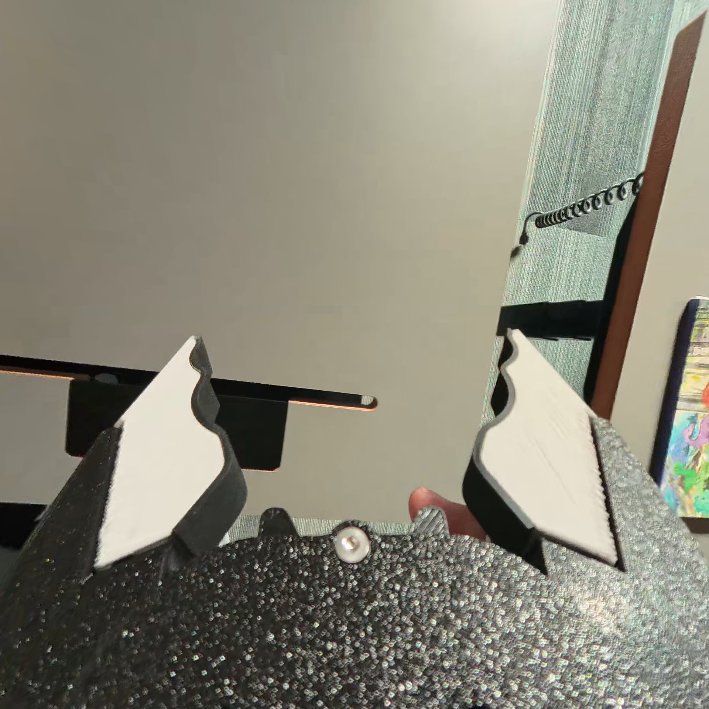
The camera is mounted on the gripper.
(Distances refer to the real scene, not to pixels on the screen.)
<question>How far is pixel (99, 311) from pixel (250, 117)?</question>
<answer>0.29 m</answer>
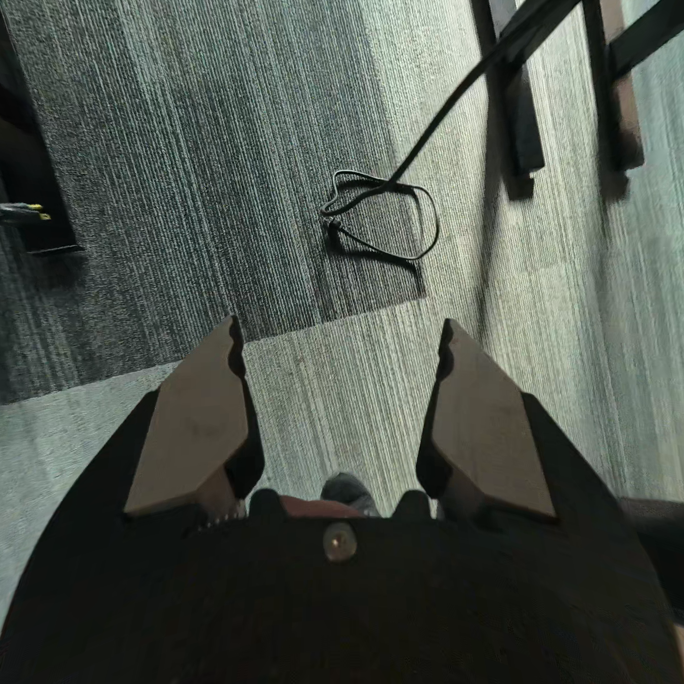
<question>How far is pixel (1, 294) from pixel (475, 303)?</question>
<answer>0.96 m</answer>
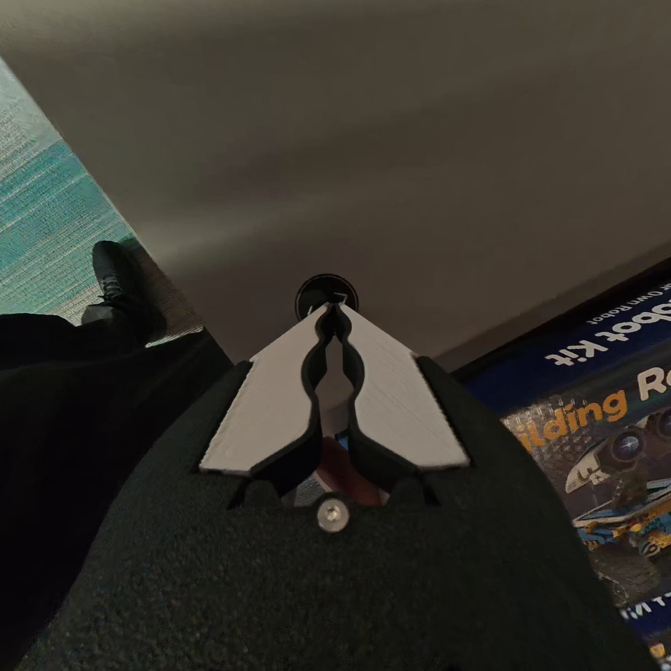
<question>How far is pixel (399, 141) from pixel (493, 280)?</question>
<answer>0.09 m</answer>
